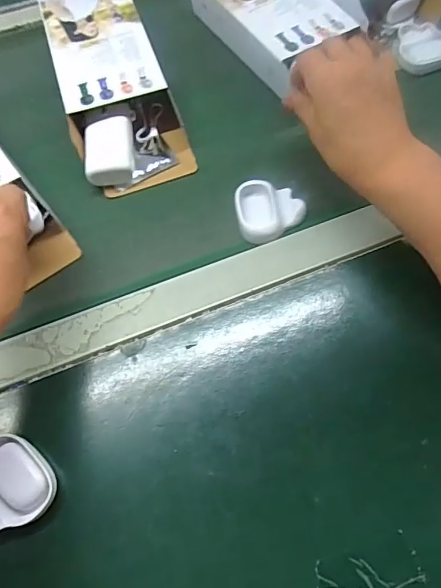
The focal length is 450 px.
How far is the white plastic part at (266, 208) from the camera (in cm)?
40.5
